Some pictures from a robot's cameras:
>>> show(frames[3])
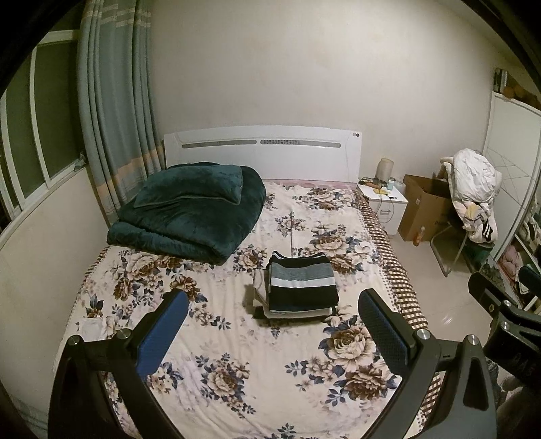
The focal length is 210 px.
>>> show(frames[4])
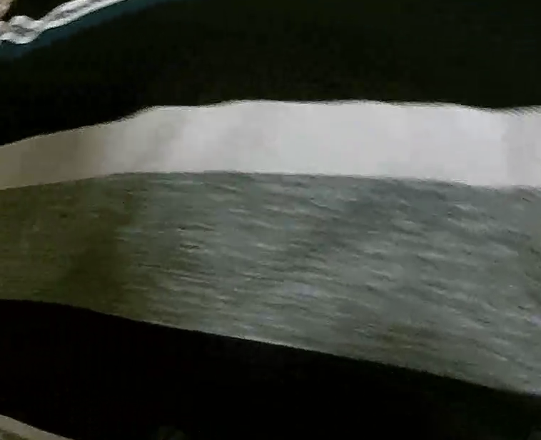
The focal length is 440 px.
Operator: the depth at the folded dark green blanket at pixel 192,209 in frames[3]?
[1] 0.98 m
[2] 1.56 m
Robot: 1
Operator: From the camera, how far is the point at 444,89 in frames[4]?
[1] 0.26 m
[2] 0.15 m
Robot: 2
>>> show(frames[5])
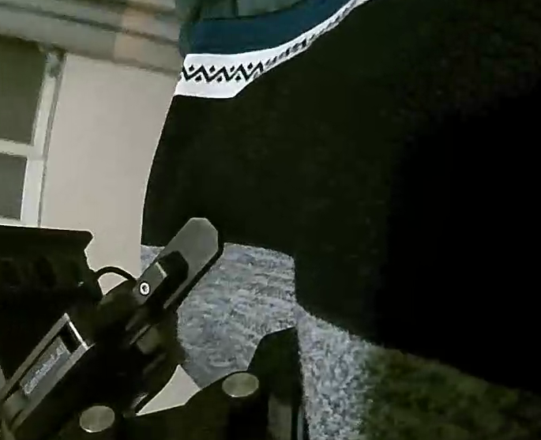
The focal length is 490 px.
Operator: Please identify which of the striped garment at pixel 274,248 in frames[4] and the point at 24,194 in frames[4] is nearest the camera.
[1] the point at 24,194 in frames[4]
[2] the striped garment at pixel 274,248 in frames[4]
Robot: 2
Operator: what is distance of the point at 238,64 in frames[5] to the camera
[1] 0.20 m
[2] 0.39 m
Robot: 1
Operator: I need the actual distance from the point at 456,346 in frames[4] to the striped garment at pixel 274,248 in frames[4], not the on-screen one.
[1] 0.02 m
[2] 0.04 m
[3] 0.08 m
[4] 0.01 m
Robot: 3
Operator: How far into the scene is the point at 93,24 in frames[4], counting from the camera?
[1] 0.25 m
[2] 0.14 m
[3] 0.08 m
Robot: 1
